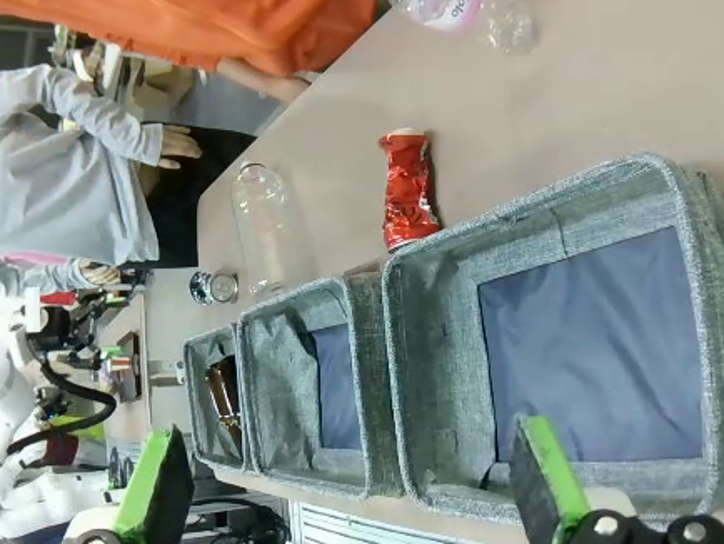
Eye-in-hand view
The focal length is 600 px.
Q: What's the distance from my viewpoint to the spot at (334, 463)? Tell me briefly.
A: Somewhere near 73.9 centimeters.
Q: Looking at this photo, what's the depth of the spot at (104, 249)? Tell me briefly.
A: About 119.8 centimeters.
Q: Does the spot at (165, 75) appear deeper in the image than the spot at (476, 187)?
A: yes
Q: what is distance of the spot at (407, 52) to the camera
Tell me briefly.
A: 65.2 centimeters, roughly.
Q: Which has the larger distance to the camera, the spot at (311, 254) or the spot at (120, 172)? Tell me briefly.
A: The spot at (120, 172).
